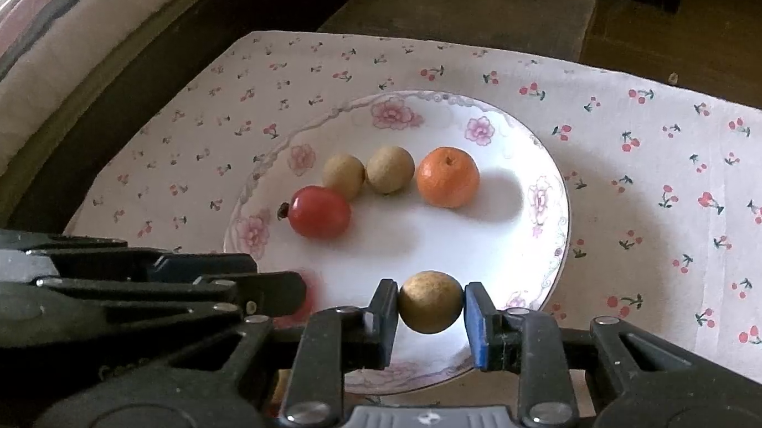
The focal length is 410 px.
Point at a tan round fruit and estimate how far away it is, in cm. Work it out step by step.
Position in the image: (429, 302)
Edge pixels: (430, 270), (430, 334)
Span in the image = 334 - 270 = 64 px
True span: about 2.2 cm
Depth = focal length * true span / span in the image = 410 * 2.2 / 64 = 14.1 cm
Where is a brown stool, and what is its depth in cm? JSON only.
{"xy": [458, 5], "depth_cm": 40.6}
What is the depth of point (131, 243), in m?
0.26
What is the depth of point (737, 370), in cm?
15.4
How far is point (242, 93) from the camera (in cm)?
35.4
